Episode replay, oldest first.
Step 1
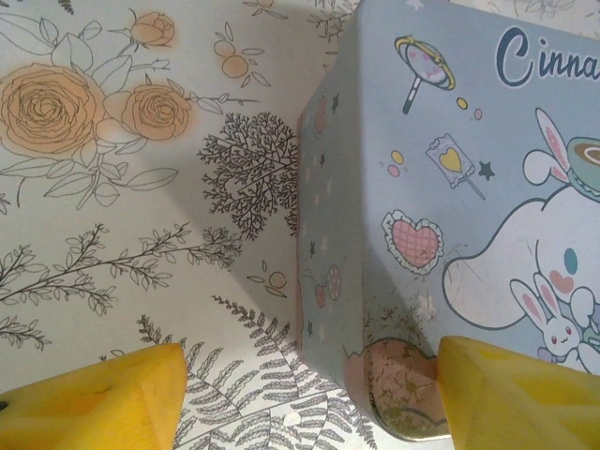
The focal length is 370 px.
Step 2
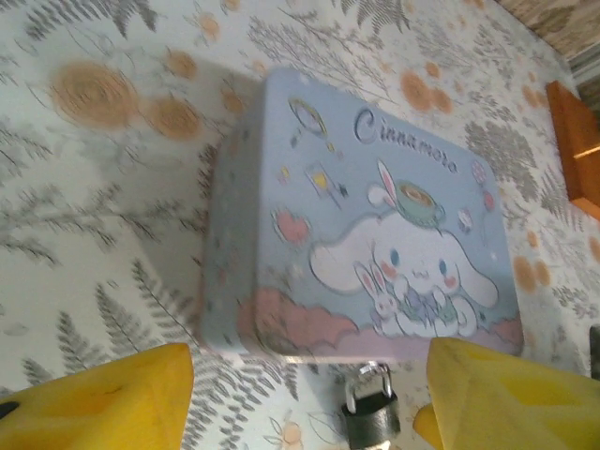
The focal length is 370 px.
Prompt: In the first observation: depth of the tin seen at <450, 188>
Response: 105 mm

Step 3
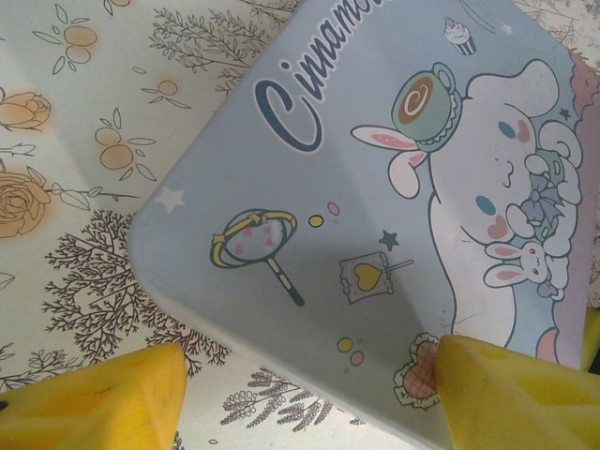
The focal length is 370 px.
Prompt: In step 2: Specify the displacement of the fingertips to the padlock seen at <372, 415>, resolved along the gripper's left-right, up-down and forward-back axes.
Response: right by 36 mm / down by 108 mm / forward by 64 mm

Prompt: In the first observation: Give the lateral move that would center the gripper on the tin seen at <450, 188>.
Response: right by 41 mm

